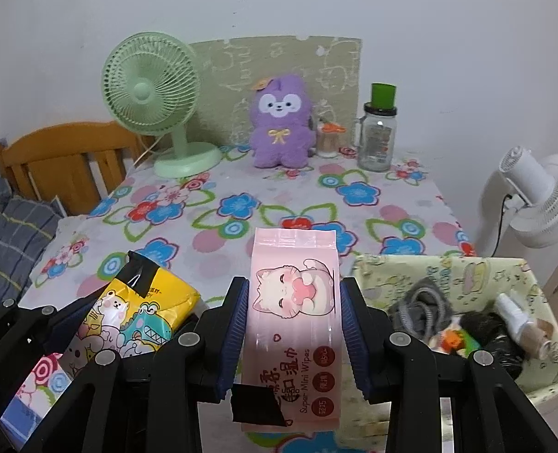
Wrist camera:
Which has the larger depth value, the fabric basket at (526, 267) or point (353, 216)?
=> Point (353, 216).
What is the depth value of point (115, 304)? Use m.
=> 0.112 metres.
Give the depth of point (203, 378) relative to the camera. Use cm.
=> 6.8 centimetres.
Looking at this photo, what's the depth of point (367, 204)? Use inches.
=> 18.9 inches.
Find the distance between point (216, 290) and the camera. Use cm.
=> 34.4 centimetres.
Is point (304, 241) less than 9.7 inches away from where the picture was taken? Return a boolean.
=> True
